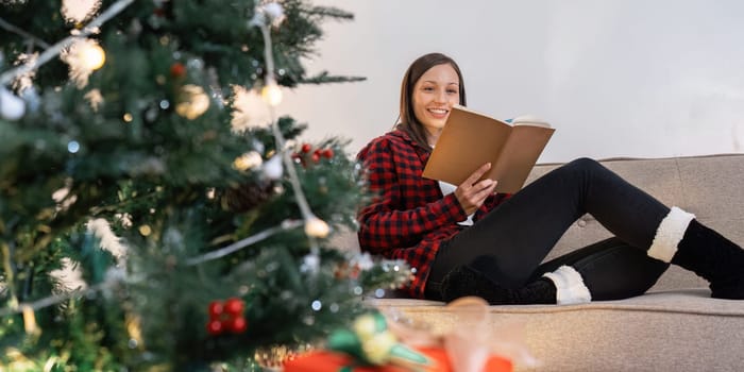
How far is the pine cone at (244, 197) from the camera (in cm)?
72.7
